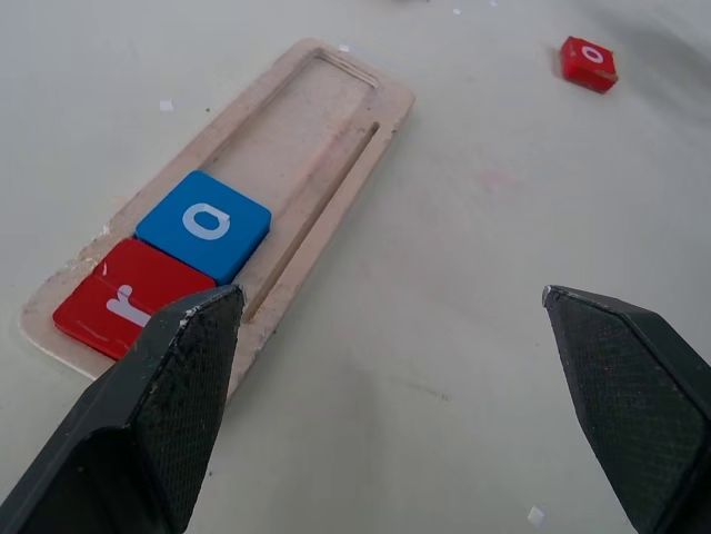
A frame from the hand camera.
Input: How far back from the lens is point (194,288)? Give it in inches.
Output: 4.7 inches
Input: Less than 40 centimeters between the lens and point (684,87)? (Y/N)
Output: Y
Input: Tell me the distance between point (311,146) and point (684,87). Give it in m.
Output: 0.251 meters
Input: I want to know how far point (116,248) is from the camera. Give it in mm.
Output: 120 millimeters
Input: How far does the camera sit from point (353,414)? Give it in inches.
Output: 5.0 inches
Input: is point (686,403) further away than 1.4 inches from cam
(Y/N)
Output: Y
